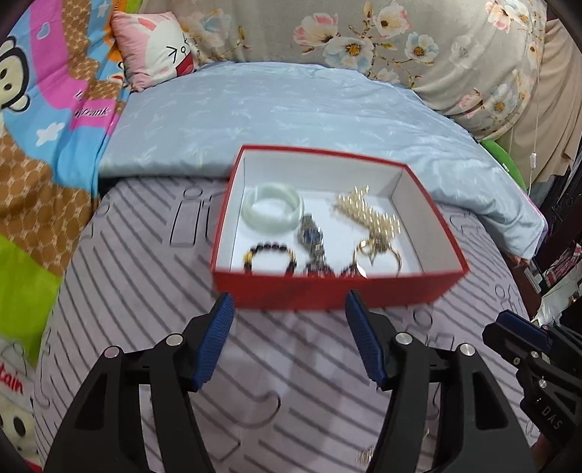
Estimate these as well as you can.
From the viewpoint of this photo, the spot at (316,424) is 136 millimetres away.
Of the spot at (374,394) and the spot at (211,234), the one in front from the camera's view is the spot at (374,394).
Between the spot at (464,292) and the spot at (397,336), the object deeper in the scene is the spot at (464,292).
